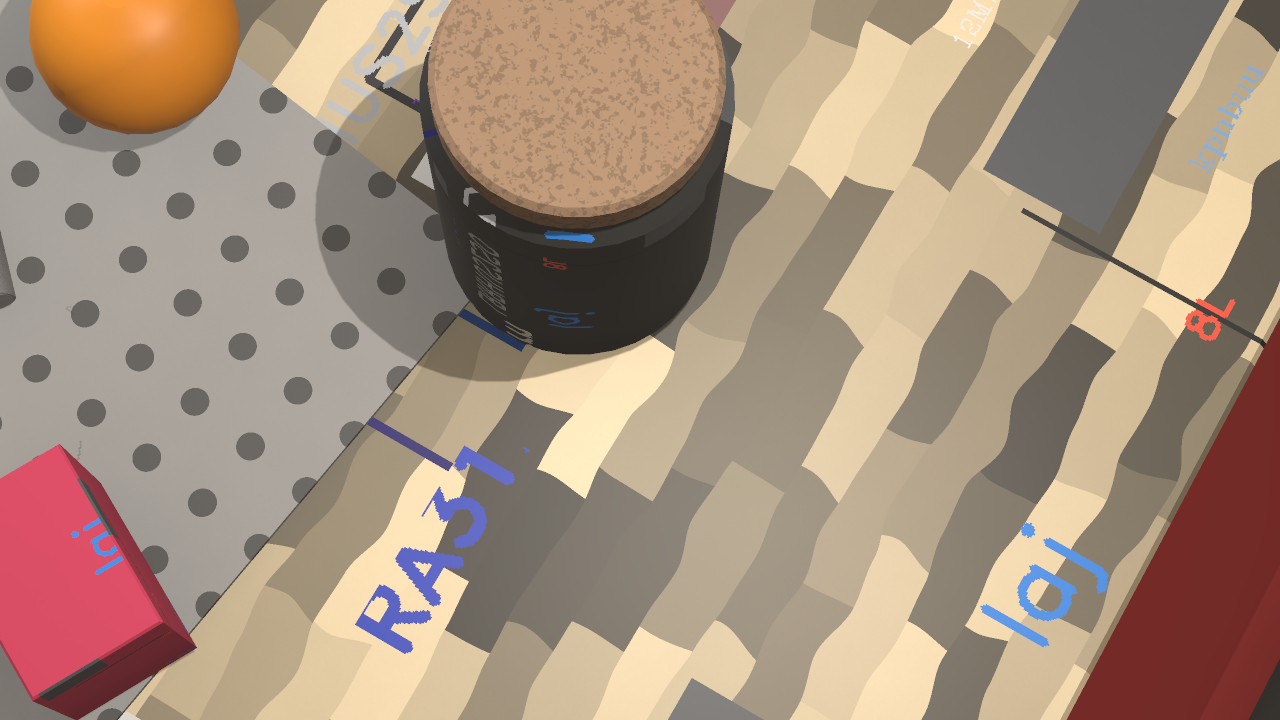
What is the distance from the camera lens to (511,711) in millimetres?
762

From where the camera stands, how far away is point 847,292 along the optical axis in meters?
0.80

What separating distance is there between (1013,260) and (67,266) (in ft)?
1.03

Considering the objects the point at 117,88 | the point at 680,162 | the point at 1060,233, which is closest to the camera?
the point at 680,162

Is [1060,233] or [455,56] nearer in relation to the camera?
[455,56]

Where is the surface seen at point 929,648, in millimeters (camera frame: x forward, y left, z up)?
(769, -93, -93)

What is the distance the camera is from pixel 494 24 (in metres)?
0.66

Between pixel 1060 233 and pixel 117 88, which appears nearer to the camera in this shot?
pixel 117 88

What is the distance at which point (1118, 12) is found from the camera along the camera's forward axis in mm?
823

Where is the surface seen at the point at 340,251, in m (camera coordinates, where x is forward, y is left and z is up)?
(0.794, 0.099, 0.036)

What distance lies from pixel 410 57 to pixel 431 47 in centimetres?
16.0

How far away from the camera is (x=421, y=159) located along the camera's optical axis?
0.81m

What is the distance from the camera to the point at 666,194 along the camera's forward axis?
2.141ft

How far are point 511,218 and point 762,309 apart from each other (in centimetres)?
15.7

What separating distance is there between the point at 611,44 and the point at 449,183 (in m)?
0.06

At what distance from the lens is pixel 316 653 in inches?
30.10

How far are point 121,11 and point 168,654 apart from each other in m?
0.20

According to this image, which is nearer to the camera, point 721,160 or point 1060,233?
point 721,160

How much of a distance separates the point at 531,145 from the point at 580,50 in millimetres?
30

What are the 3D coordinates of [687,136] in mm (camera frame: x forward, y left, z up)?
(649, -13, 61)

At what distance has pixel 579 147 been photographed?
0.65 m

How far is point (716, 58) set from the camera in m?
0.65

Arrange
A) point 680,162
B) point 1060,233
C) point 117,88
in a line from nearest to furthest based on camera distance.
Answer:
point 680,162 → point 117,88 → point 1060,233
